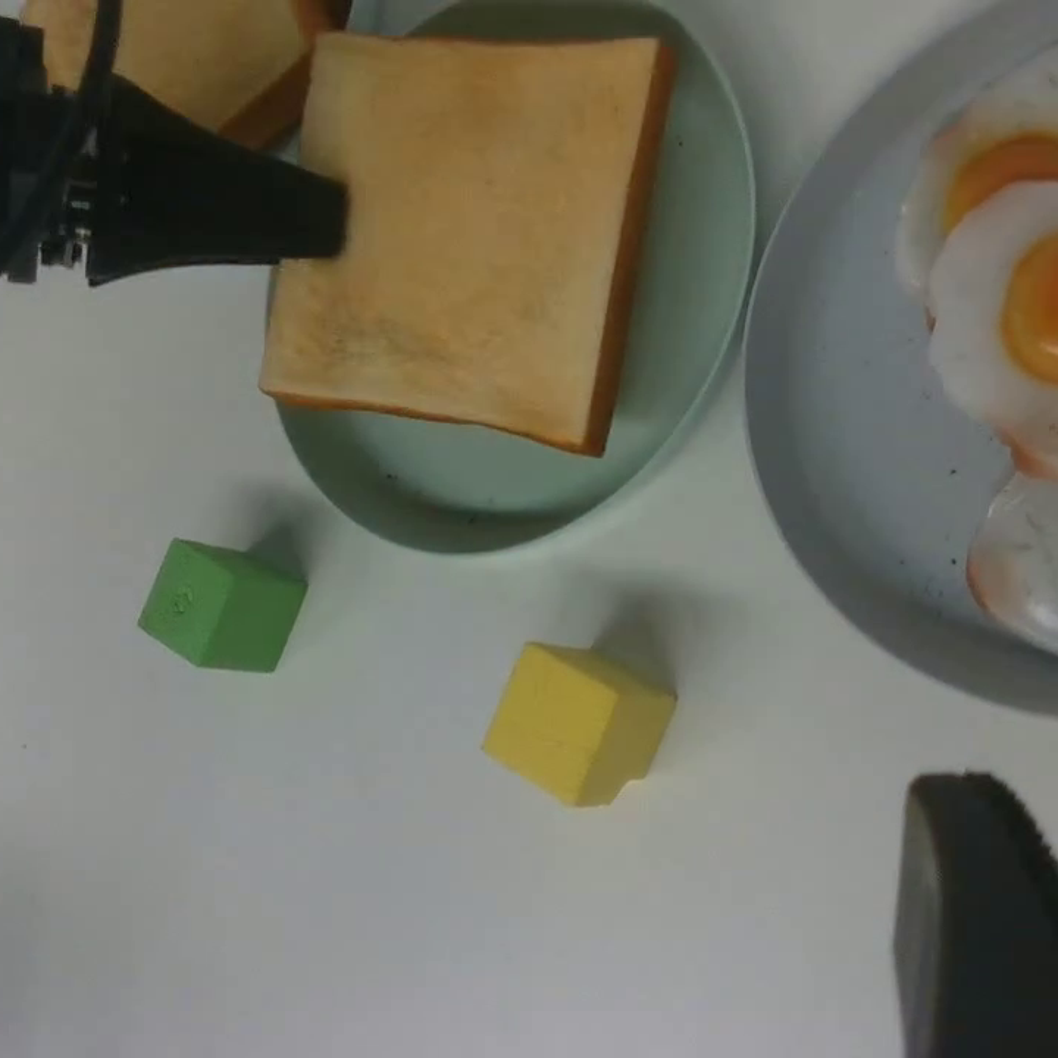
(1) I'm about to grab the green cube. How wide is it in centimetres? Answer in JSON.
Solution: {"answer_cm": 4.9}
